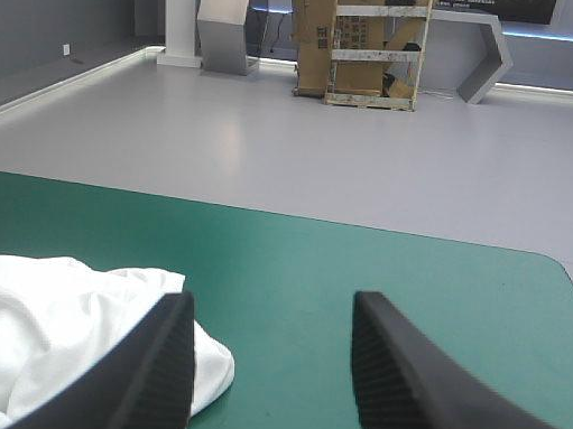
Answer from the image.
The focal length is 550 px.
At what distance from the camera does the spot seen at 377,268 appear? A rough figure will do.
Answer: About 71 centimetres.
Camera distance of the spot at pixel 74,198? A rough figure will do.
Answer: About 80 centimetres.
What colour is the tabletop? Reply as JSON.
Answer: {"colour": "green"}
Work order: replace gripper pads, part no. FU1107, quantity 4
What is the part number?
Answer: FU1107
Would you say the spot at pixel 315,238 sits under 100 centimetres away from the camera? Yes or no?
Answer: Yes
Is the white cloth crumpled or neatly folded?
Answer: Crumpled
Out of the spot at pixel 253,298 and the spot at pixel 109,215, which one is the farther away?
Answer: That would be the spot at pixel 109,215.
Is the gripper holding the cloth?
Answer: No, it isn't.
